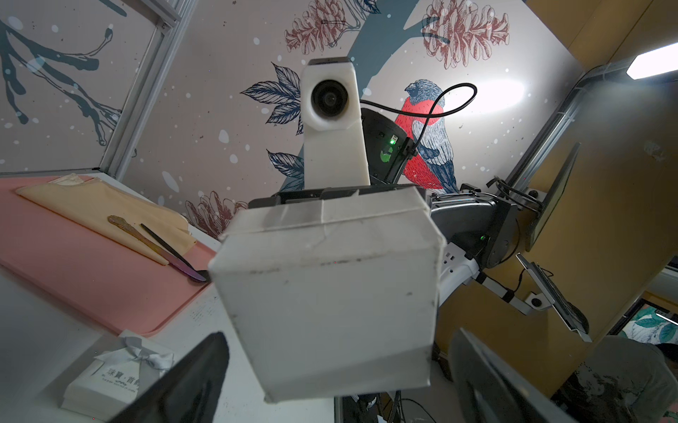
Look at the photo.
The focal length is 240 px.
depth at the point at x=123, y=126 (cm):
65
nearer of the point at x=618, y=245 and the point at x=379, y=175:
point at x=379, y=175
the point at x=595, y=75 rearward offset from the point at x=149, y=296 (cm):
24
